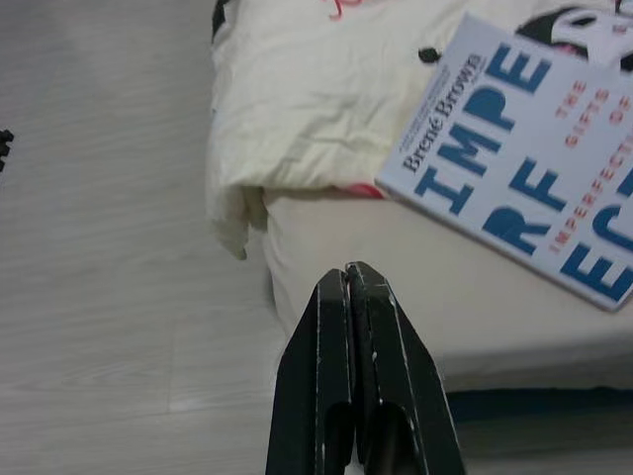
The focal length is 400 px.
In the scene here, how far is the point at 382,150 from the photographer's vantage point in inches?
13.71

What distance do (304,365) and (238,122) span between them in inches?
14.06

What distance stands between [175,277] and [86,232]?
0.840 feet

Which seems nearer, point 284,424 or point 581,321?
point 284,424

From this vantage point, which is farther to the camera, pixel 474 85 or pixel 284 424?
pixel 474 85

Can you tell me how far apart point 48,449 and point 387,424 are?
93.5cm

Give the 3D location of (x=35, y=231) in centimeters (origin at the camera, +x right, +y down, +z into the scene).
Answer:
(-66.2, -1.9, 93.5)

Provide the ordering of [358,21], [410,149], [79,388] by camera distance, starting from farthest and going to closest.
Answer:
[79,388], [358,21], [410,149]

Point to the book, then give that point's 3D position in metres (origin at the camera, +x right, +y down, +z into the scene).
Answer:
(523,167), at (0.146, -0.052, 0.302)

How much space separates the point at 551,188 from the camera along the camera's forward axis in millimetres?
295

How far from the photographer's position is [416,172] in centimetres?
33.2

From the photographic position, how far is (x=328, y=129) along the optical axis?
35.5cm

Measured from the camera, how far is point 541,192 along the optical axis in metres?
0.298

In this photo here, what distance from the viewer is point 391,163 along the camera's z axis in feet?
1.115

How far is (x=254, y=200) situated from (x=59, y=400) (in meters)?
0.676

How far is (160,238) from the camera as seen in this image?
88.0cm

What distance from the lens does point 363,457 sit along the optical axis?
0.069m

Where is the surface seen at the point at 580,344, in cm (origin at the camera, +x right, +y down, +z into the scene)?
(18.1, 7.5, 29.3)
